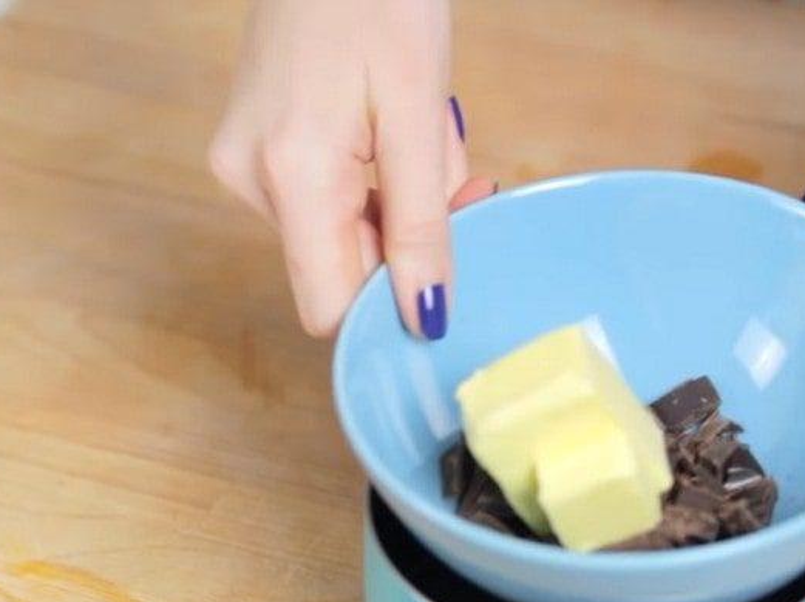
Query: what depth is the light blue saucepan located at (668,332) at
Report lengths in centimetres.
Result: 83.9 cm
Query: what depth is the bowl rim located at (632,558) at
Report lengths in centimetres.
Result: 66.8 cm
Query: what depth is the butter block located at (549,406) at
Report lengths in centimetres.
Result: 71.6 cm
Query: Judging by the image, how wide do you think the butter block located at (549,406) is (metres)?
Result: 0.059 m
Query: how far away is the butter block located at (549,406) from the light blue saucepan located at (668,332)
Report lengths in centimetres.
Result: 13.2 cm
